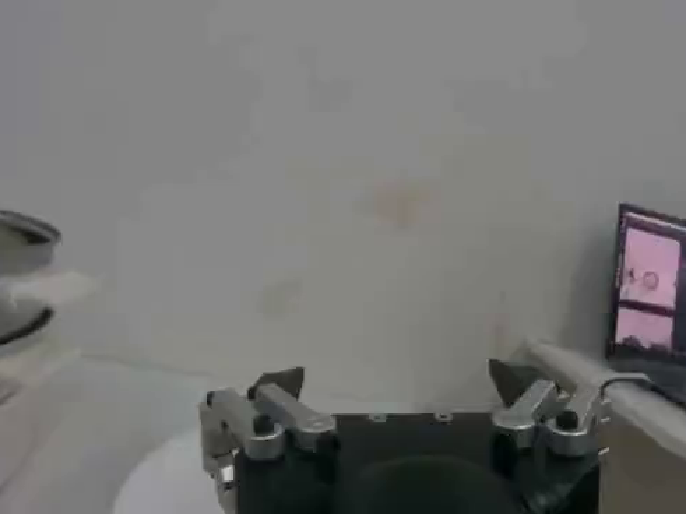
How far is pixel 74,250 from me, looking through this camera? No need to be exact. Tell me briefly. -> Looking through the camera, pixel 74,250 is about 27 inches away.
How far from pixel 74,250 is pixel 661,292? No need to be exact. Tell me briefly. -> The distance of pixel 661,292 from pixel 74,250 is about 36 inches.
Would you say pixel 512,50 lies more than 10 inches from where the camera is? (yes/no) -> Yes.
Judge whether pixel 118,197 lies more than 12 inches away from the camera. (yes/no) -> Yes.
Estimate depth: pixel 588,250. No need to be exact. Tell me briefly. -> From the lens, pixel 588,250 is about 30 inches away.
